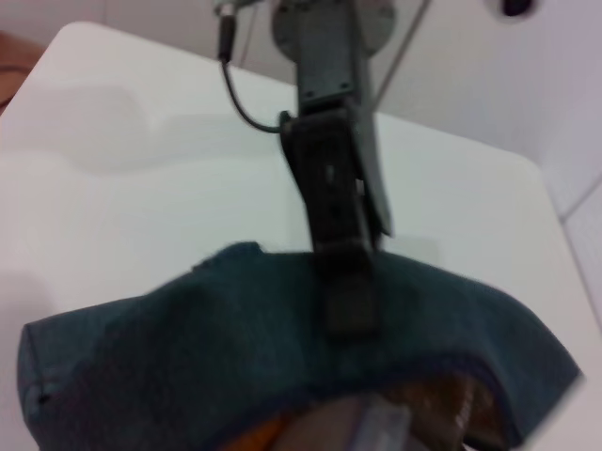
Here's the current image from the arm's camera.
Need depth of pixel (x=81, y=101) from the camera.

0.564 meters.

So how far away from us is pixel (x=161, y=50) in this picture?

0.660 meters.

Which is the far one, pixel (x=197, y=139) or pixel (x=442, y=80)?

Pixel (x=442, y=80).

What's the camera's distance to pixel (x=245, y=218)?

0.533 meters.

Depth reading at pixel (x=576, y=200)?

0.633 meters.

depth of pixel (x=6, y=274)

0.420 meters.

